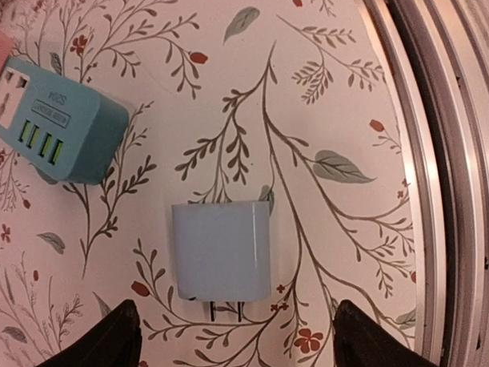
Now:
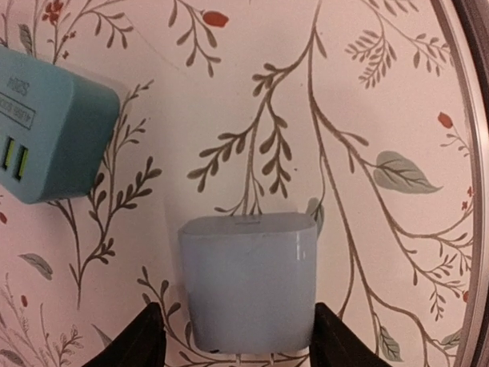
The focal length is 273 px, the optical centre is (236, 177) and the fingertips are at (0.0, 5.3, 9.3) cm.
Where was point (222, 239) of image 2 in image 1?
[198, 208]
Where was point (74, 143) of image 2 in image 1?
[96, 140]
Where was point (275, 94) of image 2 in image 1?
[238, 110]
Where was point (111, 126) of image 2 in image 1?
[122, 133]
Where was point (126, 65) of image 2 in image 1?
[134, 89]
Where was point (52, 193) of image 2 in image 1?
[77, 175]
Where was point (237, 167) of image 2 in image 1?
[209, 163]
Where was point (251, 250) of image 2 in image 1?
[219, 216]
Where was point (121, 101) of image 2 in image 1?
[130, 115]
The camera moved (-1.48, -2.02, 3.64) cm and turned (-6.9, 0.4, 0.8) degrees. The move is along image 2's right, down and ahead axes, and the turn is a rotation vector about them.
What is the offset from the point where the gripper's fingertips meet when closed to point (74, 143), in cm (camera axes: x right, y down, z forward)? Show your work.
Same point in image 1: (96, 140)
Lens distortion: large, but it has little effect on this depth
Corrected for the turn = (96, 140) rotated by (6.9, -0.4, -0.8) degrees = (89, 108)
Shift in y = 108 − 143 = -35 px
Pixels from centre = 108 − 177 = -69 px
Depth = (focal length × move down − pixels from centre × move ahead) / shift = (273 × (-2.02) − (-69) × 3.64) / (-35) = (-551.46 − (-251.16)) / (-35) = -300.3 / (-35) = 8.6 cm
Right of the camera ≈ -5.8 cm
Down from the camera ≈ -1.2 cm
From the fingertips = (right, down, depth) − fingertips = (-5.8, -1.2, 8.6) − (0.0, 5.3, 9.3) = (-5.8, -6.5, -0.7) cm
Between the fingers? no
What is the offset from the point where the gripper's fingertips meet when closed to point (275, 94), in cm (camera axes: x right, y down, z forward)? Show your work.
Same point in image 1: (238, 110)
Lens distortion: small
Corrected for the turn = (238, 110) rotated by (6.9, -0.4, -0.8) degrees = (235, 74)
Shift in x = 235 − 275 = -40 px
Pixels from centre = 235 − 236 = -1 px
Depth = (focal length × move right − pixels from centre × move ahead) / shift = (273 × (-1.48) − (-1) × 3.64) / (-40) = (-404.04 − (-3.64)) / (-40) = -400.4 / (-40) = 10.0 cm
Right of the camera ≈ 1.5 cm
Down from the camera ≈ -3.2 cm
From the fingertips = (right, down, depth) − fingertips = (1.5, -3.2, 10.0) − (0.0, 5.3, 9.3) = (1.5, -8.5, 0.7) cm
Between the fingers? no
